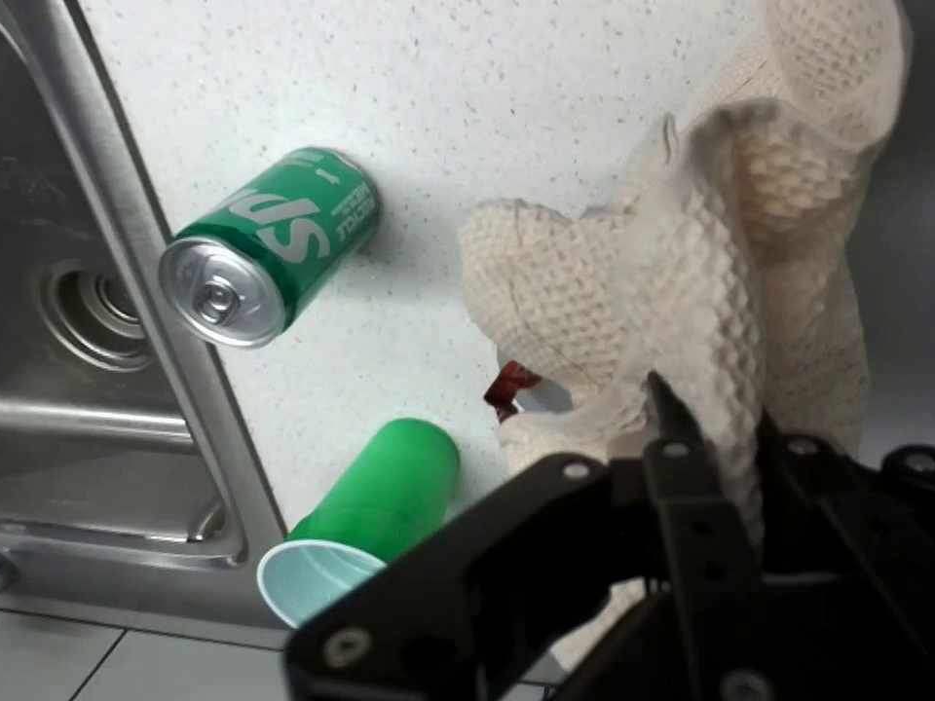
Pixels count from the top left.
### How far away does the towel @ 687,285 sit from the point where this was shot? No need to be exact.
The depth of the towel @ 687,285 is 6 inches.

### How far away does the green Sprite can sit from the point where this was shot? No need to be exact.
The depth of the green Sprite can is 11 inches.

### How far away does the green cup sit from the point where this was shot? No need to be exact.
The depth of the green cup is 15 inches.

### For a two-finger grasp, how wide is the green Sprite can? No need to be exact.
The real-world width of the green Sprite can is close to 2 inches.

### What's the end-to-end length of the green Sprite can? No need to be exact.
The estimate for the length of the green Sprite can is 4 inches.

